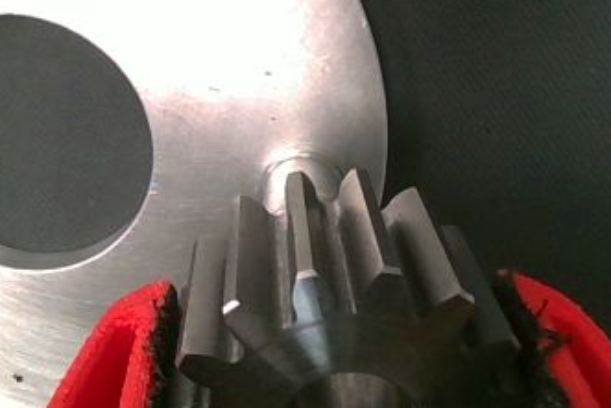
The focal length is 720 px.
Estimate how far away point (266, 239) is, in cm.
9.0
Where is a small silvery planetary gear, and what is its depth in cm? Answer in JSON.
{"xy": [347, 348], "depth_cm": 7.5}
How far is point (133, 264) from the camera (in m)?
0.14
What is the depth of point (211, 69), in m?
0.13
